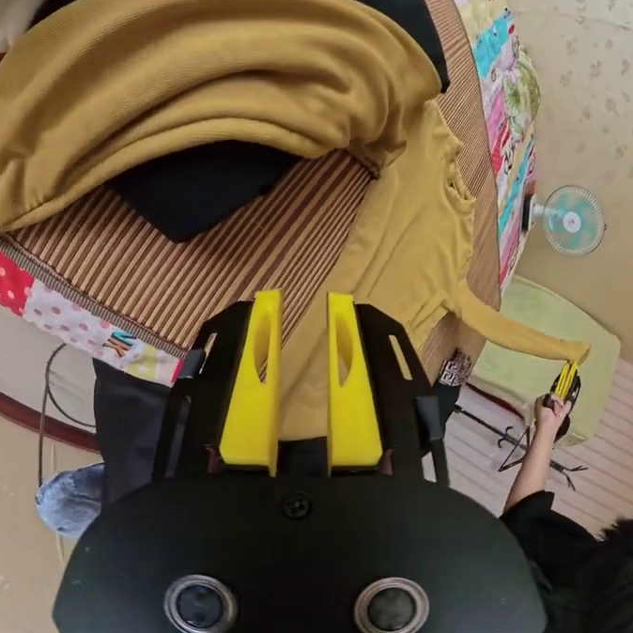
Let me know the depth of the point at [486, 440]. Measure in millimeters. The point at [486, 440] has a depth from the camera of 2046 millimeters.
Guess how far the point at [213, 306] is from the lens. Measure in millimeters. Relative to the camera, the point at [213, 306] sits at a depth of 270 millimeters.
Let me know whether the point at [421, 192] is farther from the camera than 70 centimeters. no
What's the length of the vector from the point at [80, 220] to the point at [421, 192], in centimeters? Between the point at [80, 220] and the point at [421, 192], the distance is 49.9 centimeters.
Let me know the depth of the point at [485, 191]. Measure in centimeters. The point at [485, 191] is at a depth of 65.6 centimeters.
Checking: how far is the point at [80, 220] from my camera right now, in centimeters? The point at [80, 220] has a depth from the camera of 14.7 centimeters.
